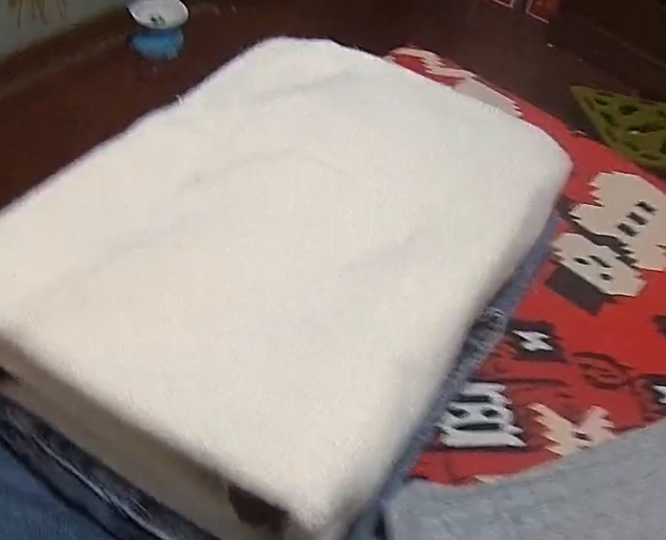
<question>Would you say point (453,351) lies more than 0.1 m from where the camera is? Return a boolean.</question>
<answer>true</answer>
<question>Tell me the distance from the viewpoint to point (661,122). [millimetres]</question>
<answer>approximately 1483 mm</answer>
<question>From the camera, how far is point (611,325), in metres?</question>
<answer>approximately 0.318 m</answer>
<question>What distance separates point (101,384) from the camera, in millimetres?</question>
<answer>approximately 173 mm</answer>
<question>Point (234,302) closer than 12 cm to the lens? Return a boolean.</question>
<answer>false</answer>
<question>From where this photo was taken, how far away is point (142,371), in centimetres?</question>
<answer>approximately 17.7 cm</answer>
